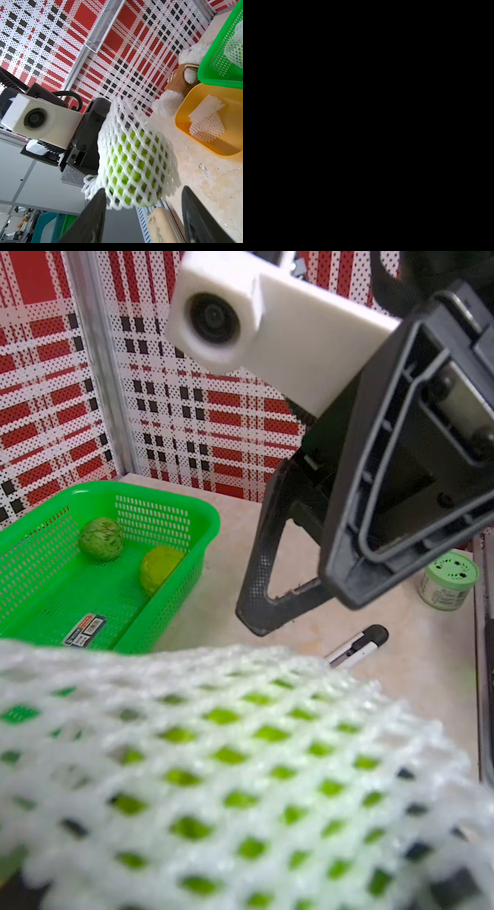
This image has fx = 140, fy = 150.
I'm trying to tell which is farther from the camera, pixel (227, 206) or the yellow-green custard apple @ (130, 166). Tell me briefly.
pixel (227, 206)

Report the depth value at pixel (148, 134). Tell me briefly.
It's 11.6cm away.

What's the distance to pixel (164, 172) from the camera position? Tell me briefly.
Roughly 11.6cm.

